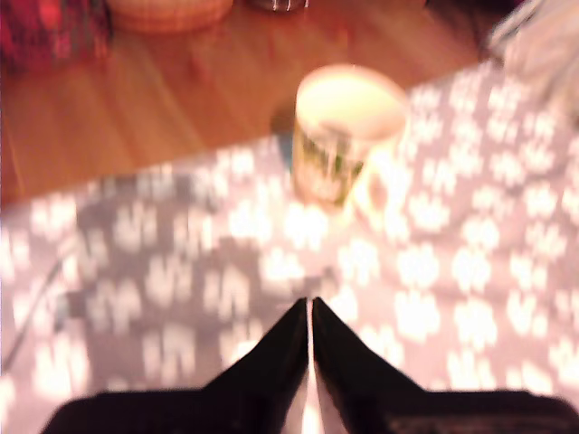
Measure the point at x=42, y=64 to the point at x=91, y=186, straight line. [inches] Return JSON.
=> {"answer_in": 6.3}
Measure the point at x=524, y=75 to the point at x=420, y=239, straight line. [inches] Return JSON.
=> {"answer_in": 16.9}
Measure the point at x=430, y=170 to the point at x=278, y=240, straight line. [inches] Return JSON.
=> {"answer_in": 6.4}
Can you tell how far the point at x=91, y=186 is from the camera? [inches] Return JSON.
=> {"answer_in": 12.4}
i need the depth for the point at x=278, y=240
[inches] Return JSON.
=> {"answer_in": 12.1}
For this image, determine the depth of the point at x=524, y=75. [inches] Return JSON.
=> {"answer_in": 23.6}
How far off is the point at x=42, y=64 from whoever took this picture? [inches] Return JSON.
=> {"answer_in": 15.1}
